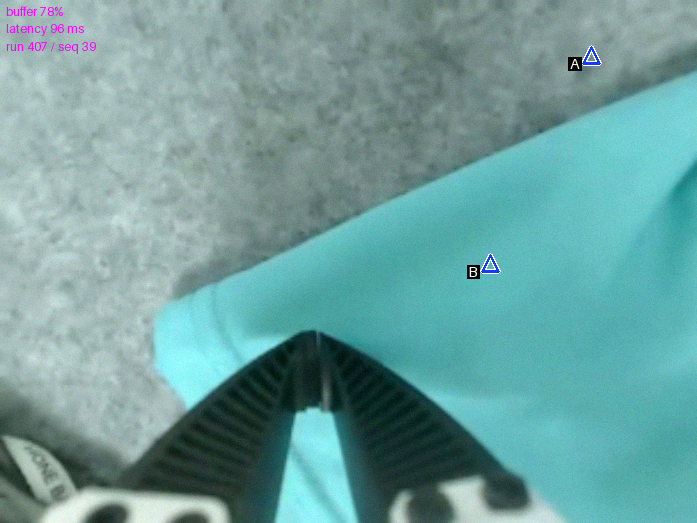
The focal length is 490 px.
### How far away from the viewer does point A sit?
Around 11.2 centimetres.

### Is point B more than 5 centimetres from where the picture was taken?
Yes.

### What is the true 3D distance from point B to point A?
Around 5.2 centimetres.

